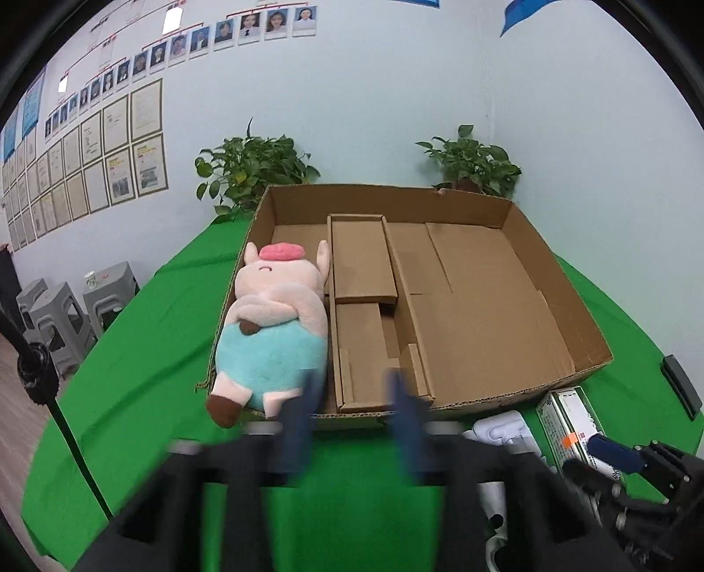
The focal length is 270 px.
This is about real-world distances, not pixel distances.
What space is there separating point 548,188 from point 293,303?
951mm

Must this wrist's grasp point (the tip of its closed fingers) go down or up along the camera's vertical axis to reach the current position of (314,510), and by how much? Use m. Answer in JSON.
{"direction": "down", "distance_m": 0.146}

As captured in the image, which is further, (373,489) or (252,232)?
(252,232)

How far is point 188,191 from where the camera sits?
1123 mm

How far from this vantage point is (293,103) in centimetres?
92.6

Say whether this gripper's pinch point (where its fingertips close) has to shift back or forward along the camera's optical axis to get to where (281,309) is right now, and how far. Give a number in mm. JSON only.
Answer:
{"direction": "forward", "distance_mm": 87}

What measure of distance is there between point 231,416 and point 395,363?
0.16 m

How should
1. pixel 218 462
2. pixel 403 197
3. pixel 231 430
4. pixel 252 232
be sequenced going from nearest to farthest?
1. pixel 218 462
2. pixel 231 430
3. pixel 252 232
4. pixel 403 197

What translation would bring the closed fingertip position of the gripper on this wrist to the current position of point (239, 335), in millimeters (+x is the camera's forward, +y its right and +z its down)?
(71, -90, -10)

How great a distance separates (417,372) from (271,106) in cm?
124.0

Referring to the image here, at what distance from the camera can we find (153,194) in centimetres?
110.1

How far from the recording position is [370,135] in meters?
1.03

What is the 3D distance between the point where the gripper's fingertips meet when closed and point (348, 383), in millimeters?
105

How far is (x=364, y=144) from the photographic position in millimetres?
1053

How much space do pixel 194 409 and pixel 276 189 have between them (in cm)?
34.9

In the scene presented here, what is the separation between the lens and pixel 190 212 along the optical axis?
1.19 m

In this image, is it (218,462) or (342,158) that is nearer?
(218,462)

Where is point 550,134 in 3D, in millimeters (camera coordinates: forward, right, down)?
(606, 680, -588)

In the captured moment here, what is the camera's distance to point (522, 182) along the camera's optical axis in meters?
0.82

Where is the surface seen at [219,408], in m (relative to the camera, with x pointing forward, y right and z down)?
(0.169, -0.096, 0.074)

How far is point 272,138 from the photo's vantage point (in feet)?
3.33

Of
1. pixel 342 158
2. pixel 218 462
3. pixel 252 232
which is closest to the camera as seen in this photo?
pixel 218 462

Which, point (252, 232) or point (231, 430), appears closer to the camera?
point (231, 430)

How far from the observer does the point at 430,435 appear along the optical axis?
8.1cm

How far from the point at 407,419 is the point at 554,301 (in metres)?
0.38

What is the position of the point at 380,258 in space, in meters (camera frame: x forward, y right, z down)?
(0.341, 0.035, -0.059)

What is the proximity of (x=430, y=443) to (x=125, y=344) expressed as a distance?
1.628 ft
